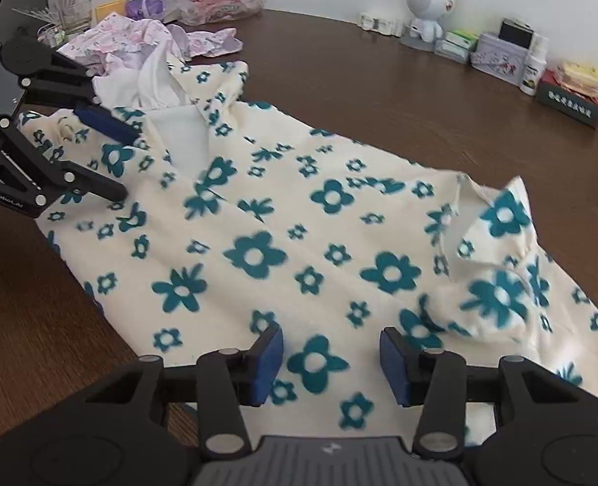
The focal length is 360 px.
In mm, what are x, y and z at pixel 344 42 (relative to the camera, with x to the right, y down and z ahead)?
(68, -332, 538)

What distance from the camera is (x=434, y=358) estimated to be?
9.0 cm

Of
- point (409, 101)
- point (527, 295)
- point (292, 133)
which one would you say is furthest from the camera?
point (409, 101)

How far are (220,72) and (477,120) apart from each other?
28.1cm

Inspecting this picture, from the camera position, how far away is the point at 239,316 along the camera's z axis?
0.161m

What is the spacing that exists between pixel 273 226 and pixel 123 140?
0.149 metres

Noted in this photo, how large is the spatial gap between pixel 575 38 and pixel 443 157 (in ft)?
1.369

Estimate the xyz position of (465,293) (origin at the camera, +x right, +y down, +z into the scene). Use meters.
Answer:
(0.071, 0.022, 0.144)

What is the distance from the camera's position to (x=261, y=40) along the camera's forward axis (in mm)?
545

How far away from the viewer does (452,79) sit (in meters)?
0.443

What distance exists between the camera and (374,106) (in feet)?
1.182

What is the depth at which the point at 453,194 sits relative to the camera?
22.8 cm

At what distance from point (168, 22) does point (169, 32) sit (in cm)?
34.8

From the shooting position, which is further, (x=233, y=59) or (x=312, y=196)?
(x=233, y=59)

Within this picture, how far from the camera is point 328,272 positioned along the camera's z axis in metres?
0.189

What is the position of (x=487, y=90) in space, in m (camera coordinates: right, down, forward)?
(0.253, -0.212, 0.422)

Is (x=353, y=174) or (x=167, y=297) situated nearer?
(x=167, y=297)

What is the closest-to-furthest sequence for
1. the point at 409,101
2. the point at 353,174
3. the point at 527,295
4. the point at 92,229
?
the point at 527,295 < the point at 92,229 < the point at 353,174 < the point at 409,101

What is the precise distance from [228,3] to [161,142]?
56.1 cm

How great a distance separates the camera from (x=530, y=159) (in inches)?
11.96

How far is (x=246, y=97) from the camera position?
374mm

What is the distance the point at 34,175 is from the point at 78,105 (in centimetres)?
7.2

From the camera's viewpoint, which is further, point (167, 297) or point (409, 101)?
point (409, 101)
